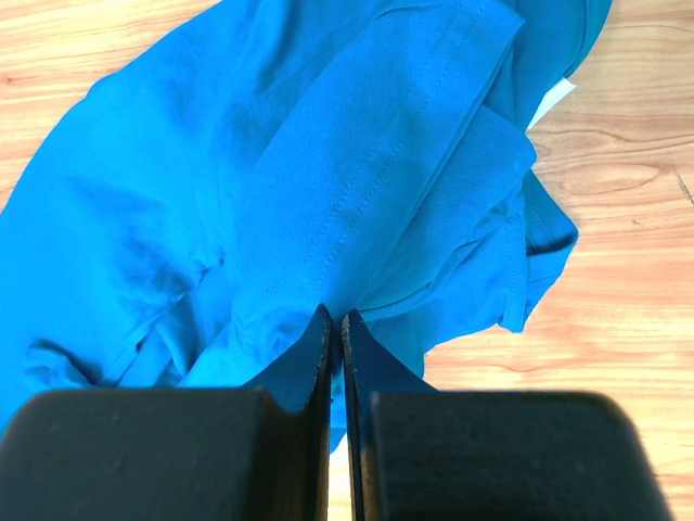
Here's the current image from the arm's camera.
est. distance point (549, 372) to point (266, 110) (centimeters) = 21.5
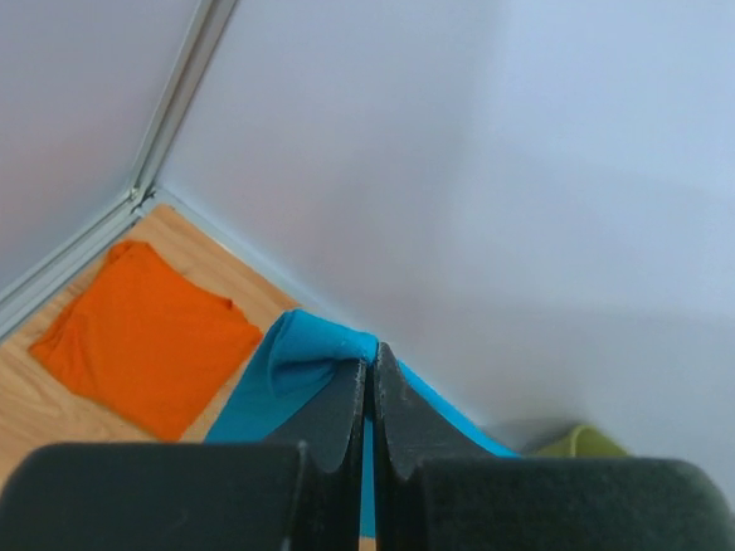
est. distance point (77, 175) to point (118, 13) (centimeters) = 22.6
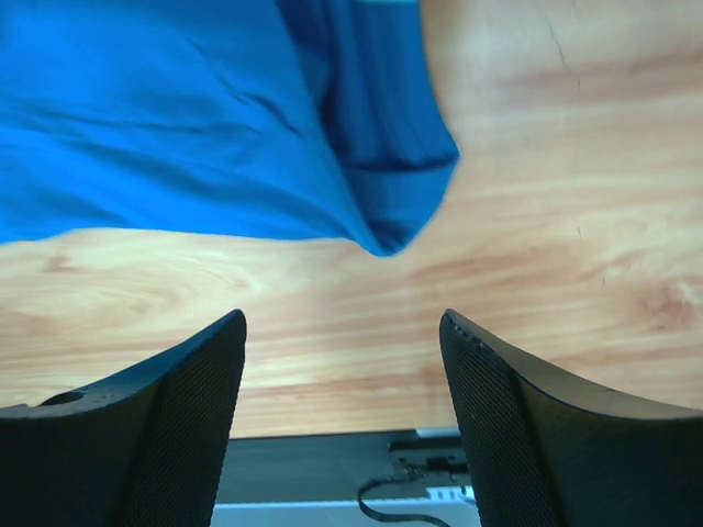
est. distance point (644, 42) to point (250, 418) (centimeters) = 33.9
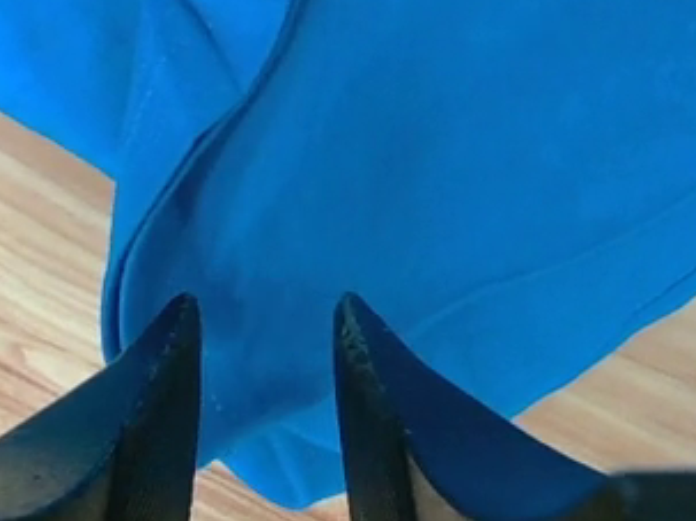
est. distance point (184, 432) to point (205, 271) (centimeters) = 4.7
